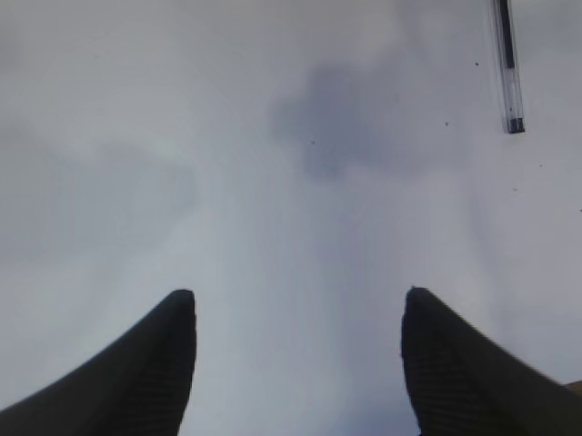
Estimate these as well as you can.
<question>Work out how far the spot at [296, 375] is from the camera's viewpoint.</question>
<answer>Around 272mm.</answer>
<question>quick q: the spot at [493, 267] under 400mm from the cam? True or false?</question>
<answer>True</answer>
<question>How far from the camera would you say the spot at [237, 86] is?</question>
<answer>Depth: 265mm.</answer>
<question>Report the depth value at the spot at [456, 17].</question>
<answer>Depth: 274mm.</answer>
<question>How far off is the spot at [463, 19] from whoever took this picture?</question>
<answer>Close to 274mm.</answer>
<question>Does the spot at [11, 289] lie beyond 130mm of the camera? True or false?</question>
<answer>True</answer>
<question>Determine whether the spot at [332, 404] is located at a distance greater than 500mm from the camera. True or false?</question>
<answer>False</answer>
